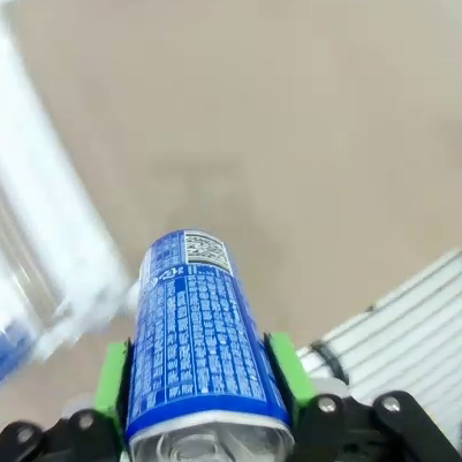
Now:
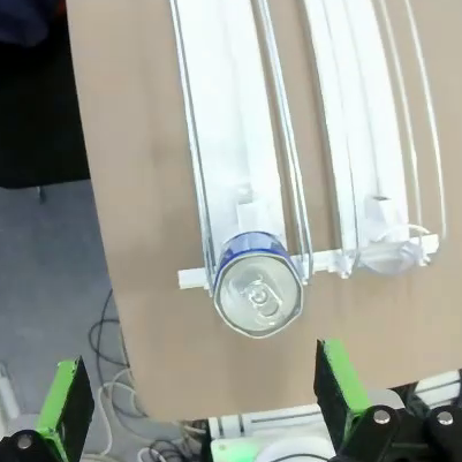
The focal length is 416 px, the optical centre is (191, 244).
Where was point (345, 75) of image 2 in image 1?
[23, 178]
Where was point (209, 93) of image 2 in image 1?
out of view
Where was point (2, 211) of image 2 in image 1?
out of view
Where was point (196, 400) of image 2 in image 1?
hidden
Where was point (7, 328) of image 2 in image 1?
out of view
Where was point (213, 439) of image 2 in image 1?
out of view
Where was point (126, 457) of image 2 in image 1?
out of view
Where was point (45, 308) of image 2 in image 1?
hidden
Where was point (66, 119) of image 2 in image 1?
out of view
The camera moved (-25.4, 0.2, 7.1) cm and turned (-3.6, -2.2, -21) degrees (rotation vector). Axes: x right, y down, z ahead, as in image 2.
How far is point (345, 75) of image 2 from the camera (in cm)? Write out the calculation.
In image 1: (23, 178)
Lens distortion: too large to triangulate
Estimated depth: about 33.2 cm
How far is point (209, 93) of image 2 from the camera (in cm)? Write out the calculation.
In image 1: out of view, so can't triangulate
Estimated depth: about 34.7 cm
